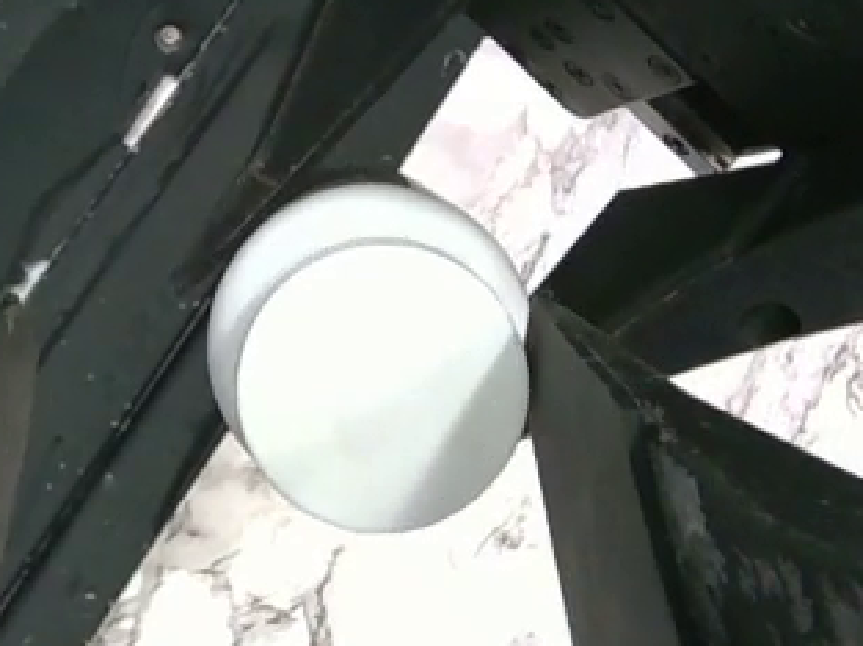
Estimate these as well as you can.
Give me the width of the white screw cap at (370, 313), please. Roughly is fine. 44 millimeters
